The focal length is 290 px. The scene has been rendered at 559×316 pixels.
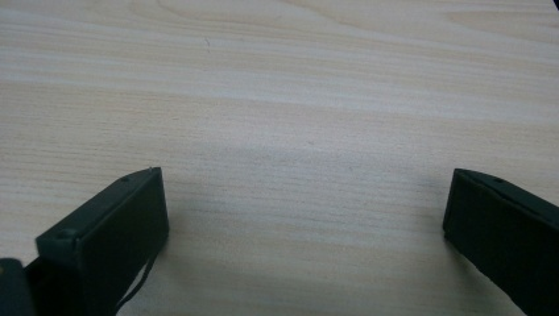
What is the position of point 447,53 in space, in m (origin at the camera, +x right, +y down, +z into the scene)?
(0.099, -0.061, 0.166)

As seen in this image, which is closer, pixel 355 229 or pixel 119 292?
pixel 119 292

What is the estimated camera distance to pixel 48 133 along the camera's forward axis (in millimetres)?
139

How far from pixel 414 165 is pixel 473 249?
0.057 m

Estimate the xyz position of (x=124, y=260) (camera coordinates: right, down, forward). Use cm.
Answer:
(-3.7, 2.5, 6.9)

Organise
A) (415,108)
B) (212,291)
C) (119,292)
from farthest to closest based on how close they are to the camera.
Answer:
1. (415,108)
2. (212,291)
3. (119,292)

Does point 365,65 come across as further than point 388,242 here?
Yes

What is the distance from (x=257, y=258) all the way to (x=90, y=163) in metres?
0.090

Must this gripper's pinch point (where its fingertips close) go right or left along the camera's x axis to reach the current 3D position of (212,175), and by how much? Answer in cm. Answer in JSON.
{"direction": "left", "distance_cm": 3.9}

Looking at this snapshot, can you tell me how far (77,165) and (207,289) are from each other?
0.084m

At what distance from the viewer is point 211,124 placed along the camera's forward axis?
5.63 inches

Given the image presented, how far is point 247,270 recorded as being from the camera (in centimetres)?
11.5

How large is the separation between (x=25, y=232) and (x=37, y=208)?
0.010m

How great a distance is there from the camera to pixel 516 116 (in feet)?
0.488

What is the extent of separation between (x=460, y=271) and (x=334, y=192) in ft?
0.196

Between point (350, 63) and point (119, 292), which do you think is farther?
point (350, 63)

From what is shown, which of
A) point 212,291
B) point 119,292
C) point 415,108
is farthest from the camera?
point 415,108

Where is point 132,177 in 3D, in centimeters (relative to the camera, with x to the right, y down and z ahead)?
(-4.2, 0.6, 8.1)

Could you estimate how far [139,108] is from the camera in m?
0.146

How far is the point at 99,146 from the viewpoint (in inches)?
5.39

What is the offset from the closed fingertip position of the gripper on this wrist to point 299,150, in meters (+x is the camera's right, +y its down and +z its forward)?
(0.001, -0.010, 0.025)

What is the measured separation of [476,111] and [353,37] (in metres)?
0.079

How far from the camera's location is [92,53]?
0.531 ft

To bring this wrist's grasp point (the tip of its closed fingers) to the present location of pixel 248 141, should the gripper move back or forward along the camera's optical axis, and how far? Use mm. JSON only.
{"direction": "forward", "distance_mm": 27}

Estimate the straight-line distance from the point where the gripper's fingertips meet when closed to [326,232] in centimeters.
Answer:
2.9

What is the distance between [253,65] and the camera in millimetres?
159

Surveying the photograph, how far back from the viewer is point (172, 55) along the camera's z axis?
0.530 feet
